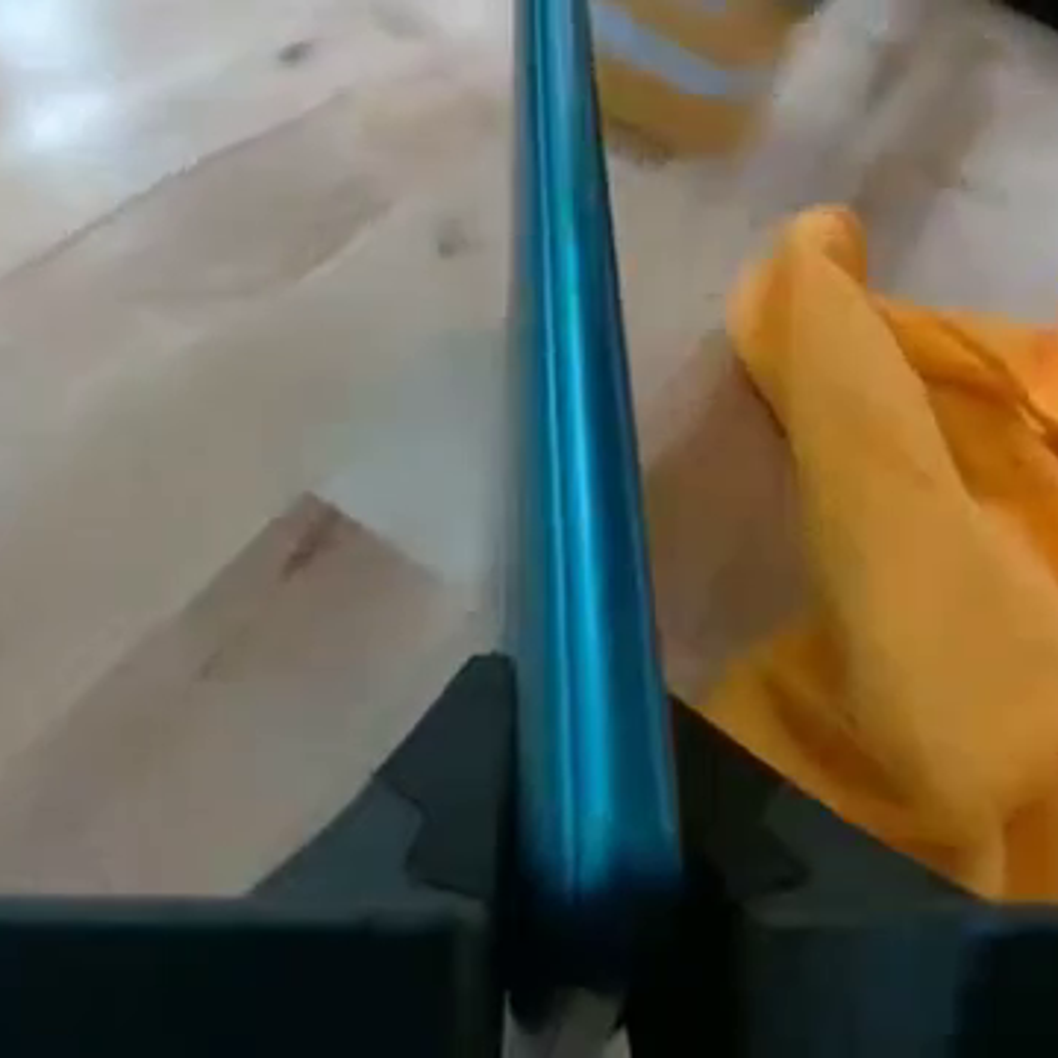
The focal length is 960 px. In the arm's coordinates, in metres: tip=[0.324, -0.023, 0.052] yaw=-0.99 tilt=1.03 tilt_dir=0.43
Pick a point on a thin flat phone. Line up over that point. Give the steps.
Thin flat phone: pixel (568, 442)
Where the gripper would land: (408, 895)
Error right in the picture ≈ -0.009 m (measured in the arm's xy plane; from this camera angle, the point appears right of the landing spot)
Error up in the picture ≈ 0.006 m
Picture right, in the arm's axes = (cos(yaw), sin(yaw)) = (cos(-0.99), sin(-0.99)) = (0.549, -0.836)
Picture up, in the arm's axes = (-sin(yaw), cos(yaw)) = (0.836, 0.549)
Move = error right × picture right + error up × picture up = -0.009 × (0.549, -0.836) + 0.006 × (0.836, 0.549) = (0.000, 0.011) m
New position = tip + move = (0.324, -0.023) + (0.000, 0.011) = (0.324, -0.012) m
Length of the move = √(0.000² + 0.011²) = 0.011 m
Already lined up (within 0.02 m)? 0.011 < 0.02, so yes
